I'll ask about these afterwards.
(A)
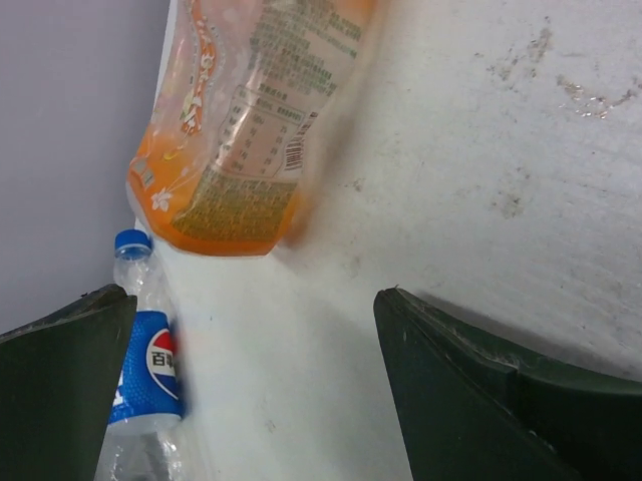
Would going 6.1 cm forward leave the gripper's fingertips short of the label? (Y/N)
N
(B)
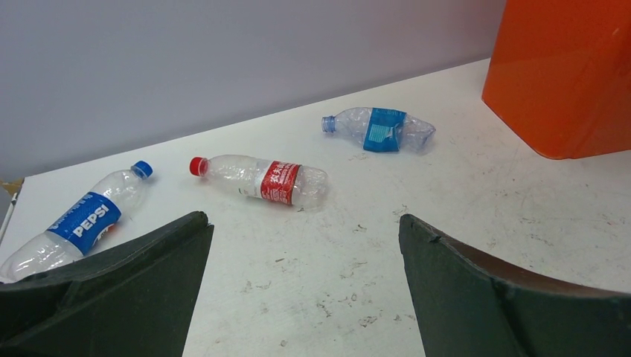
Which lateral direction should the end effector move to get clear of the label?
Right
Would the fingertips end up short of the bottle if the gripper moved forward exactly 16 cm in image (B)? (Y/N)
N
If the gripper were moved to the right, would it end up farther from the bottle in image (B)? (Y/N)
Y
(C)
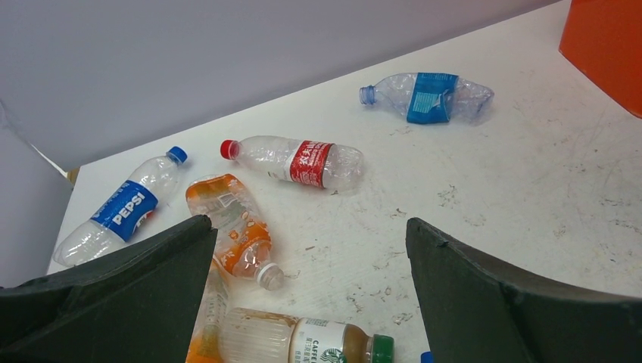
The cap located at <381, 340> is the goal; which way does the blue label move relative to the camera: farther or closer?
Closer
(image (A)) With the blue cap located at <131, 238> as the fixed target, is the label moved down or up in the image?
Up
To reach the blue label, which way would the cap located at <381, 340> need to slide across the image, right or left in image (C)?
Left
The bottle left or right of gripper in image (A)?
Left
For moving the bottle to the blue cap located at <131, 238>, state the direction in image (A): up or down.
Up
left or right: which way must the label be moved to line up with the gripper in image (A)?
Right
